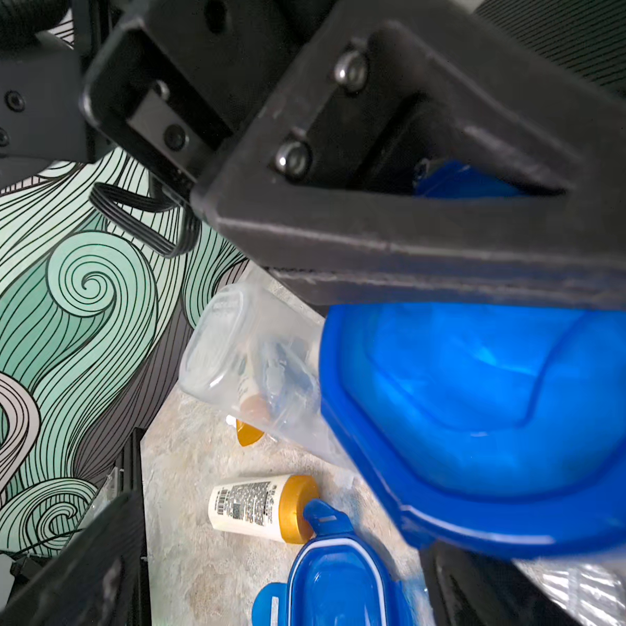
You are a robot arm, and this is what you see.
> Sideways move to line up with the blue lid at (340, 588), please.
4.1 cm to the right, approximately.
> How far does the arm still need to advance before the fingertips are even with the blue lid at (340, 588)?
Close to 5.9 cm.
> What is the vertical displacement of the blue lid at (340, 588) from the gripper axis in the gripper's frame?
Looks like 15.0 cm down.
